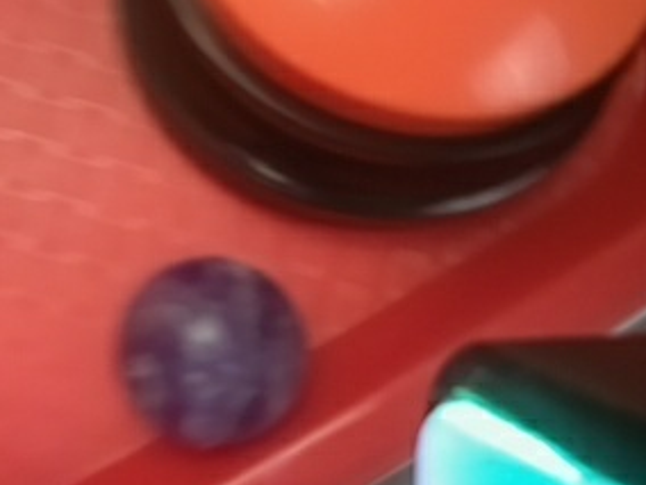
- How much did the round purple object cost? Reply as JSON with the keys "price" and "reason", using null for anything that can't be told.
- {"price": null, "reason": "The photo can't show what the object cost."}
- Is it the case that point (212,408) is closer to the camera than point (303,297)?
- yes
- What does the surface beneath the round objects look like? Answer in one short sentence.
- It is a red surface with a faint wavy texture and a darker red strip along one side.
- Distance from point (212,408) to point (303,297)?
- 32 millimetres
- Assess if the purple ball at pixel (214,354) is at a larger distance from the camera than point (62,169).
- no
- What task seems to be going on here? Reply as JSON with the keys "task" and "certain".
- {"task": "possibly reaching for one of the round objects, but the photo doesn't make it clear", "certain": false}
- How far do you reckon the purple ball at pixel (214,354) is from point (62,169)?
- 44 millimetres
